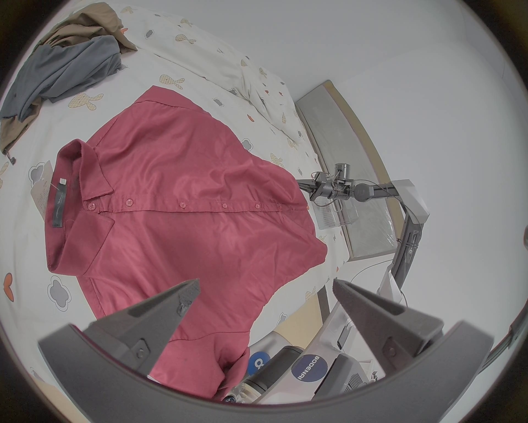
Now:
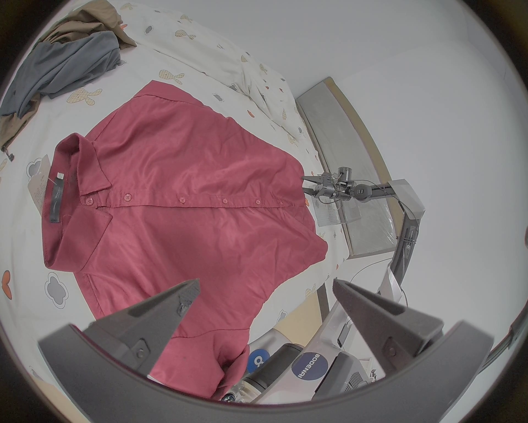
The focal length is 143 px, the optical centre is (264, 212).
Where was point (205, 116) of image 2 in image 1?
[204, 122]
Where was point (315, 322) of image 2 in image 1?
[316, 324]
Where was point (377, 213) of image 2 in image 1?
[377, 215]
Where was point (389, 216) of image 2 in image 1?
[389, 218]
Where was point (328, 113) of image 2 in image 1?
[327, 116]
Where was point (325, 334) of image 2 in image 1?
[325, 336]
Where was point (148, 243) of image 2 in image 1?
[149, 247]
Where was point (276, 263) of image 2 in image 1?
[276, 266]
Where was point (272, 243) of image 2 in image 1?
[271, 246]
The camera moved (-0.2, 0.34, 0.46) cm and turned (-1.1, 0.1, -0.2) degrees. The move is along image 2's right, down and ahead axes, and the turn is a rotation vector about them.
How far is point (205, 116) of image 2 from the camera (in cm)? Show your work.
Same point in image 1: (204, 122)
Lens distortion: too large to triangulate
Depth ≈ 25.6 cm
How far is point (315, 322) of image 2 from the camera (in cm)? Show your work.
Same point in image 1: (316, 324)
Lens distortion: too large to triangulate
Depth ≈ 100.5 cm
